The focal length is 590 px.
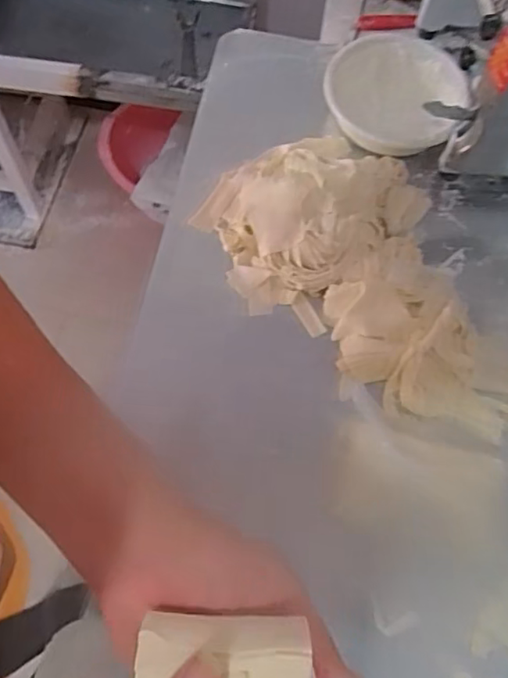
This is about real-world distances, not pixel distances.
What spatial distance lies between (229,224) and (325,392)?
0.792ft

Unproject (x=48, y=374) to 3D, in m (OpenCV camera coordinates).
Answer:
(-0.116, 0.019, 0.334)

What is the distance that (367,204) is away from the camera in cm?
71.9

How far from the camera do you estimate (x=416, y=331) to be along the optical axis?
2.206 feet

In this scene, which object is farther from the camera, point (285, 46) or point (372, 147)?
point (285, 46)

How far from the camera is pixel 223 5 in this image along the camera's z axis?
128.1 cm

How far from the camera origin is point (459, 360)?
672 mm

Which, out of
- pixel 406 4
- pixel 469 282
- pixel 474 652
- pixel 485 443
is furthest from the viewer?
pixel 406 4

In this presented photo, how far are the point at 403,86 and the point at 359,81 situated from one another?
0.06 metres

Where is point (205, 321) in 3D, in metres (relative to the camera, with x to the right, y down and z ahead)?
(-0.058, -0.025, 0.705)

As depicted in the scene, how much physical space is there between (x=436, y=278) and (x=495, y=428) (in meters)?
0.19

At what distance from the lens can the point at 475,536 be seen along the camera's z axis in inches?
24.02

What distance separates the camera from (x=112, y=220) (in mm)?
1673

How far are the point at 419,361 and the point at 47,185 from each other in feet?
4.54

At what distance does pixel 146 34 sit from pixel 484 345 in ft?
3.48

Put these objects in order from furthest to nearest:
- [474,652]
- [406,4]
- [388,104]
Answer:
[406,4]
[388,104]
[474,652]

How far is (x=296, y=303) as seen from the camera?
0.70 meters

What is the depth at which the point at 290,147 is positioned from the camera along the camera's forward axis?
762mm

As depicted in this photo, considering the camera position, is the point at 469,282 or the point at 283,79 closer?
the point at 469,282

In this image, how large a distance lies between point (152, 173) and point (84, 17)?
38.6cm

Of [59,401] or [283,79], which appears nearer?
[59,401]

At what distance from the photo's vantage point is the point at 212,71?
0.85 m

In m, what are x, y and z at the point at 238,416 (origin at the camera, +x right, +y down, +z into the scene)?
(-0.017, 0.082, 0.663)
